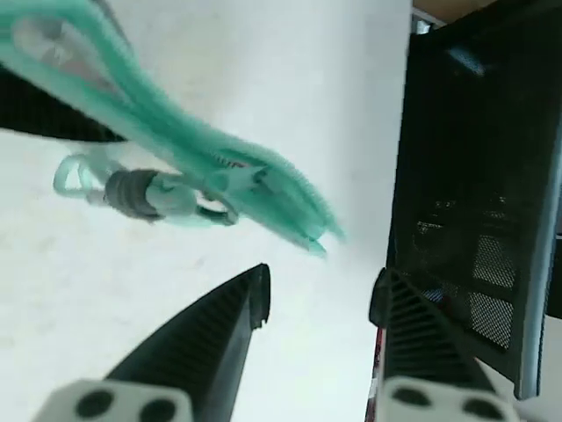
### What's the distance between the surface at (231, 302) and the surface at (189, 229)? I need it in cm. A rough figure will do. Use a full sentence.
As the crow flies, the surface at (231, 302) to the surface at (189, 229) is 27 cm.

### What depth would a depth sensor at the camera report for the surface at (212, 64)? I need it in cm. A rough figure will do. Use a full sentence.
The distance from the camera to the surface at (212, 64) comes out to 36 cm.

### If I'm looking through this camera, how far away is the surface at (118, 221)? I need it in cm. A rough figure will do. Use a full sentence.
The z-distance from the camera to the surface at (118, 221) is 32 cm.

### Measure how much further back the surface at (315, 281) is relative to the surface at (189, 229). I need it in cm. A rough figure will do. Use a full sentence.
The depth of the surface at (315, 281) exceeds that of the surface at (189, 229) by 14 cm.

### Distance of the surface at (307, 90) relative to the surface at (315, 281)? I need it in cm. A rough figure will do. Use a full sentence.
The 3D distance between the surface at (315, 281) and the surface at (307, 90) comes to 24 cm.

